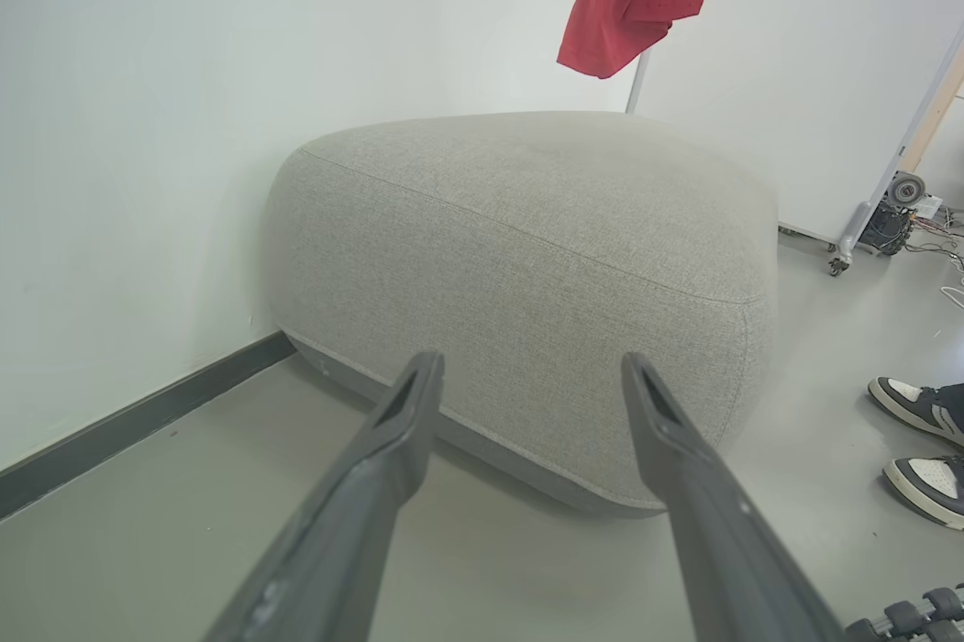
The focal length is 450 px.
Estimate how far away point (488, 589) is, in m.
0.46
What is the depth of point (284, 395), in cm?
59.9
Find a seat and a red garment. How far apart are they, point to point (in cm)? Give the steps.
Seat: pixel (526, 230), depth ~ 39.2 cm
Red garment: pixel (617, 32), depth ~ 39.5 cm
Difference across the image ~ 20.1 cm
Depth difference = 39.5 - 39.2 = 0.3 cm
Distance = sqrt(difference across the image**2 + depth difference**2) = sqrt(20.1**2 + 0.3**2) = 20.1 cm
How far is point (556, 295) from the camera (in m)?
0.38
